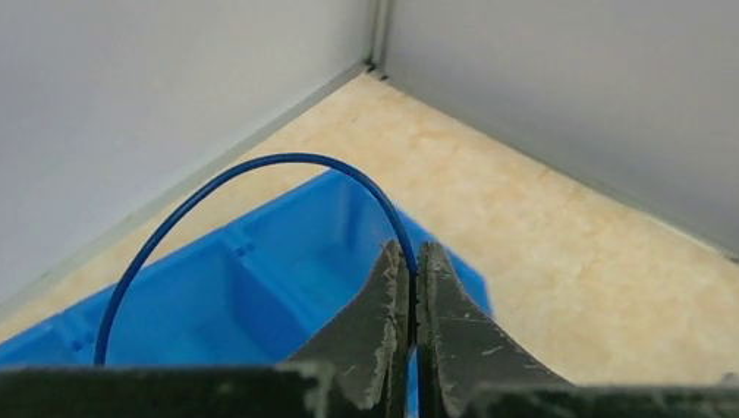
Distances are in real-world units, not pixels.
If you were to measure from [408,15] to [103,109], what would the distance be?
0.509m

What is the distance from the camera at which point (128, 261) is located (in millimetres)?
719

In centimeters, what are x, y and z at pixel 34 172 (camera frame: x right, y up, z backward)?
(-32.5, 3.6, -63.7)

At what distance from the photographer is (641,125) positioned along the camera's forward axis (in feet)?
2.806

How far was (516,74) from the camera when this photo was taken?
36.69 inches

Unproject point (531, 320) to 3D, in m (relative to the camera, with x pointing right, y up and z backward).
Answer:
(0.184, -0.125, -0.711)

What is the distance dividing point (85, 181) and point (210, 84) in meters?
0.184

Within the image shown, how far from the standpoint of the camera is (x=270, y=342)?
637mm

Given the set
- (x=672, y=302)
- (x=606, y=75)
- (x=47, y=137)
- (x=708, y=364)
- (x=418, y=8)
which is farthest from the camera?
(x=418, y=8)

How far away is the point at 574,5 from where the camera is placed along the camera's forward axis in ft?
2.682

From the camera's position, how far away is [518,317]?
0.712m

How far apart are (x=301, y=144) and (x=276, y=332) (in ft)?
1.128

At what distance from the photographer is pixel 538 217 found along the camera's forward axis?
0.825 meters

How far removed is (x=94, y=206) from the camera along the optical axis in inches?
28.63

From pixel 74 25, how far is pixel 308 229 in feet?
0.984

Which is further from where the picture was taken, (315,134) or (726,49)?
(315,134)

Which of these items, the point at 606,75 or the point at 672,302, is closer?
the point at 672,302

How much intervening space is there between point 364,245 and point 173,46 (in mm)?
305

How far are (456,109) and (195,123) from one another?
432mm

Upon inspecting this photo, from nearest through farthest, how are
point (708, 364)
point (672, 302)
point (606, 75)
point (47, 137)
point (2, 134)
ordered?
point (2, 134) < point (47, 137) < point (708, 364) < point (672, 302) < point (606, 75)

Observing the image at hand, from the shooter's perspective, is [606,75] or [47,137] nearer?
[47,137]

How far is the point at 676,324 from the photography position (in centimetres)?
72.6

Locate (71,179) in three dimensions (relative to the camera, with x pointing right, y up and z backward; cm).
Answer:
(-31.0, 3.1, -68.1)
